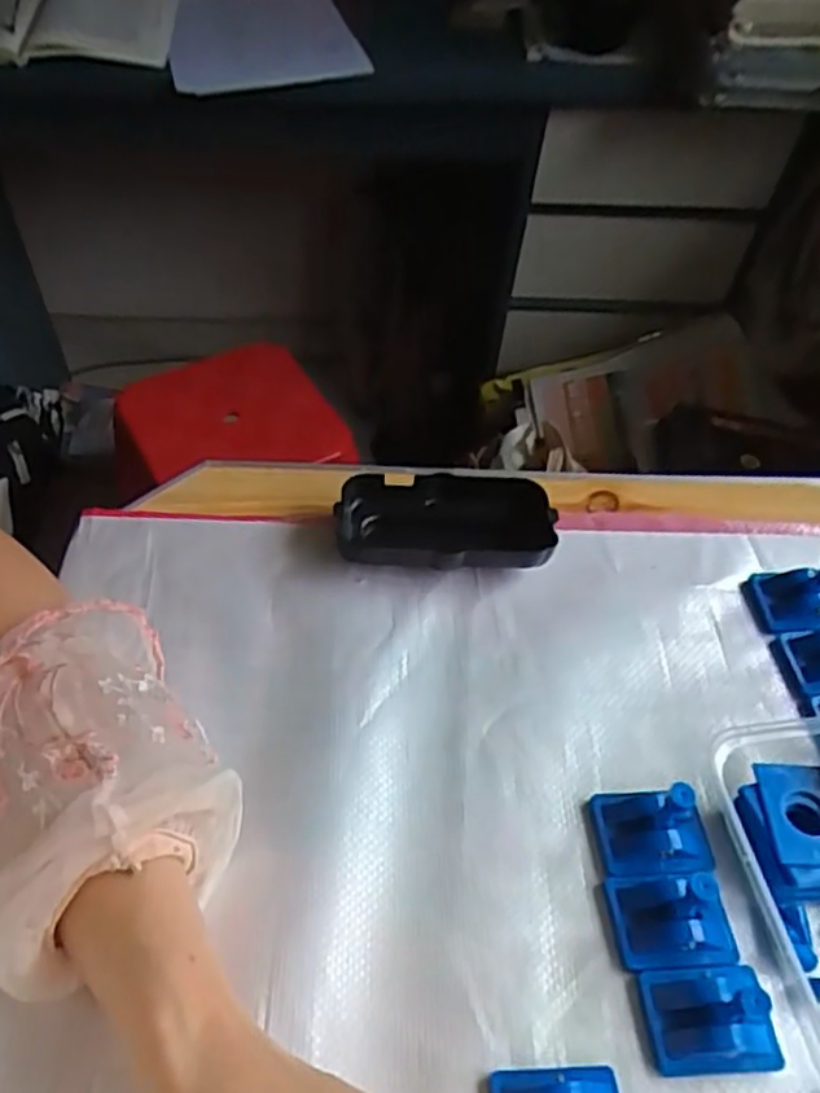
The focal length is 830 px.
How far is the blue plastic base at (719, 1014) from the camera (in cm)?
30.0
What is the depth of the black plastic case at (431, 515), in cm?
44.0
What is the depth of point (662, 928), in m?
0.31
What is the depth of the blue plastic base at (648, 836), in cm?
33.5
